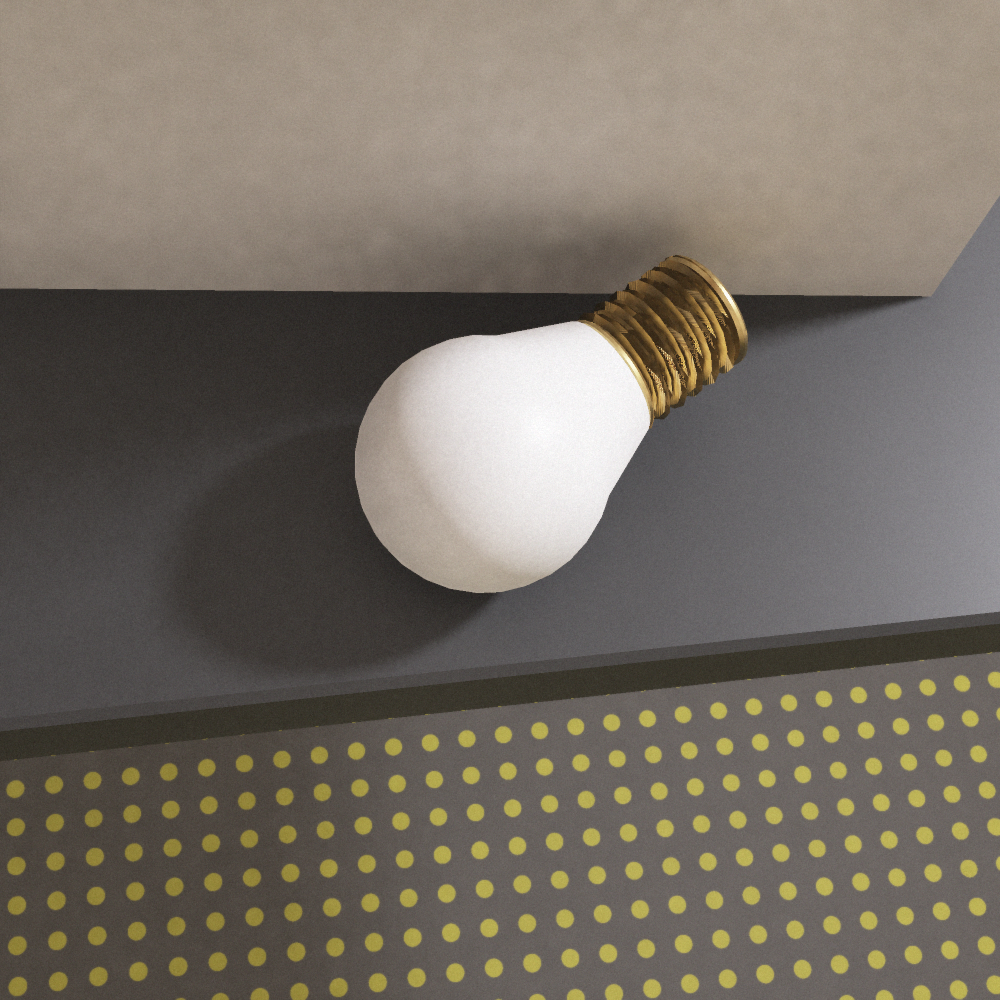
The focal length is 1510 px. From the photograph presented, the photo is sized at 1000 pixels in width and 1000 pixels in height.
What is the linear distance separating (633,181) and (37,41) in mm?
109

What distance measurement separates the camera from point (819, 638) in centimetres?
30.1

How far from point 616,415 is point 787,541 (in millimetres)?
55

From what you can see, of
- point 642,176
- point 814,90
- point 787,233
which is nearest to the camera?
point 814,90

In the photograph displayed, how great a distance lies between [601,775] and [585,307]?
877 mm

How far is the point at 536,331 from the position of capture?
0.281m

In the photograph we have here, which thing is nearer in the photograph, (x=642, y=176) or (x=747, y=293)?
(x=642, y=176)

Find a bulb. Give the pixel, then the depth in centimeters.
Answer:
(534, 428), 26.1 centimeters

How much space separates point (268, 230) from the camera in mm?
297

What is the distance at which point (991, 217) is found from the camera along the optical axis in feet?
1.106

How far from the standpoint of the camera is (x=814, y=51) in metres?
0.248

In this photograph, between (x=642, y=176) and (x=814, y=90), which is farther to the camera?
(x=642, y=176)

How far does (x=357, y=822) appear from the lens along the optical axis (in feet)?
3.731

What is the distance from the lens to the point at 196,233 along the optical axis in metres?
0.298

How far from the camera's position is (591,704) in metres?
1.180

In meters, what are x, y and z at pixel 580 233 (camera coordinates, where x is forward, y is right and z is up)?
(0.301, 0.016, 0.053)

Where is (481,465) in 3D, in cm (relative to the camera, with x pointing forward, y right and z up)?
(25.9, -0.3, 0.6)

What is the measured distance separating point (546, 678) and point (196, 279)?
110 mm
